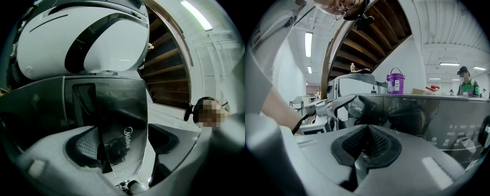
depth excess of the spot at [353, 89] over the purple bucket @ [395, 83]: 0.079 m
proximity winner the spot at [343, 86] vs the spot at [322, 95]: The spot at [343, 86]
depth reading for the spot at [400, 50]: 1.206 m
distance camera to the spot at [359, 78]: 0.526 m
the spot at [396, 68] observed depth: 1.343 m
